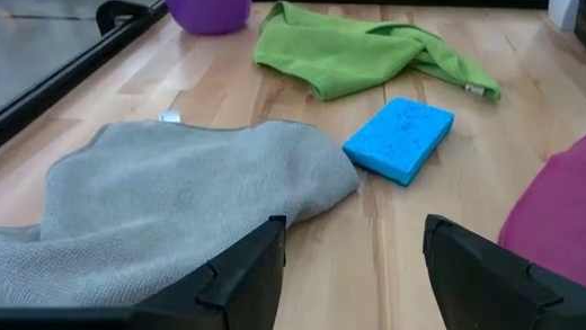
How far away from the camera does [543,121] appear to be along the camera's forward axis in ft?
1.13

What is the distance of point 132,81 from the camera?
45.1cm

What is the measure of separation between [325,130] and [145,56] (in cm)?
29.4

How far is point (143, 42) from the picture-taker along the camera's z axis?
543 millimetres

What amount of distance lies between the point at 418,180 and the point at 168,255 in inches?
7.62

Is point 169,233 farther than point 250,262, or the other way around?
point 169,233

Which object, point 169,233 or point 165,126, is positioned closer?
point 169,233

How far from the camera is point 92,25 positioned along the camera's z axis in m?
2.94

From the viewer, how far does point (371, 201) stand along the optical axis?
0.28m

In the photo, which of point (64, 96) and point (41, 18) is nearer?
point (64, 96)

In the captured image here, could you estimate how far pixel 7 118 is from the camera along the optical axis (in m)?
0.37

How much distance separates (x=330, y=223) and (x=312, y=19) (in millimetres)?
371

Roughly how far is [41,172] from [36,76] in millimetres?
2486

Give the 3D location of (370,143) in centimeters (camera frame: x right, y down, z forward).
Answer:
(6.5, -1.8, 30.3)

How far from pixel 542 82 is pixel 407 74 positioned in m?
0.16

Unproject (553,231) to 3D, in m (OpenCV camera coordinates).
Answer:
(0.181, 0.046, 0.237)

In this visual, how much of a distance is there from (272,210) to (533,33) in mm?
514

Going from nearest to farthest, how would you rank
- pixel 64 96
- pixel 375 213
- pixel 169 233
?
pixel 169 233, pixel 375 213, pixel 64 96

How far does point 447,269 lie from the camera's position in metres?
0.09

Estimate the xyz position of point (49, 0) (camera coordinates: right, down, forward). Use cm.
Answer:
(-213.9, -145.1, 338.4)

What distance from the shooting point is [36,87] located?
1.335 ft

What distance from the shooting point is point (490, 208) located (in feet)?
0.86

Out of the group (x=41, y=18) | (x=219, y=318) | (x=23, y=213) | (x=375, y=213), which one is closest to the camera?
(x=219, y=318)
